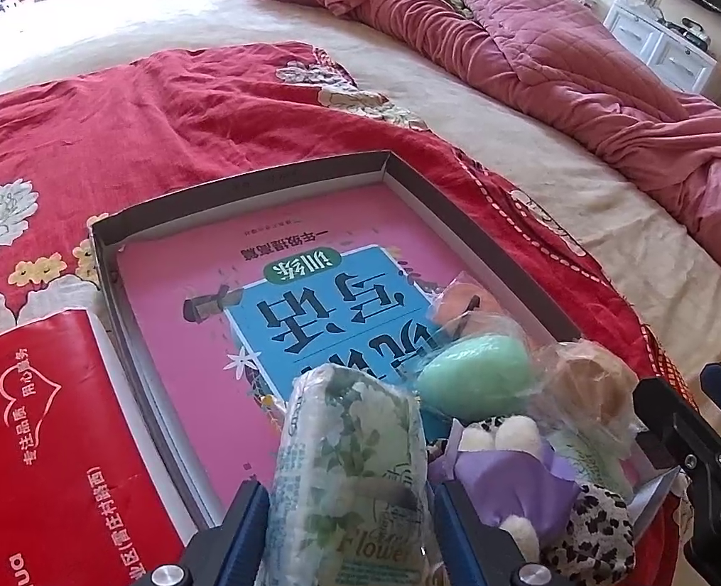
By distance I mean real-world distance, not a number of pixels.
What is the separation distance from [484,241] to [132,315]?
0.221 m

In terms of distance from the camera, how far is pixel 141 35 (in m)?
0.592

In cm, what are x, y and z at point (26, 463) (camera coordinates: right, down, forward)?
(-9.0, 4.0, 8.5)

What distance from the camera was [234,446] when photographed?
18.2 cm

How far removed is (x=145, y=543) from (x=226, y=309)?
0.159 m

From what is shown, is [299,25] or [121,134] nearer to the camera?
[121,134]

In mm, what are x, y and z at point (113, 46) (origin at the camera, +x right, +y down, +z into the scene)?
(-391, -430, 551)

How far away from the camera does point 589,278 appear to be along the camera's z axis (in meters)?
0.315

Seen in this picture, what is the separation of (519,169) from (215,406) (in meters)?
0.392

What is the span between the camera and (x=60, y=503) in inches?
3.21

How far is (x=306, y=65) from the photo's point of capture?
1.710ft

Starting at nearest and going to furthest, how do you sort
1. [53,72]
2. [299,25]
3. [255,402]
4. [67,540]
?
[67,540] → [255,402] → [53,72] → [299,25]

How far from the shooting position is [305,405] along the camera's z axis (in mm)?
114

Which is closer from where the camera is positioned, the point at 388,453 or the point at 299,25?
the point at 388,453

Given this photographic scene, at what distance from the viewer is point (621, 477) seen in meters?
0.178

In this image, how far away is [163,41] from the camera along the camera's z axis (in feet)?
1.866

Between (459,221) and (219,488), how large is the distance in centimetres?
22.6

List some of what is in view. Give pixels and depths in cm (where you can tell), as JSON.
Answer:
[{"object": "grey tray", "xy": [246, 188], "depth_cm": 28.0}, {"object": "purple plush toy", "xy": [509, 472], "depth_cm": 12.5}, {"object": "red carton", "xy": [33, 451], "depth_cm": 8.8}, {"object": "red floral blanket", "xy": [5, 117]}, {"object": "green soft egg", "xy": [474, 373], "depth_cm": 18.8}, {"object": "green floral tissue pack", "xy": [353, 508], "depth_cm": 9.8}]
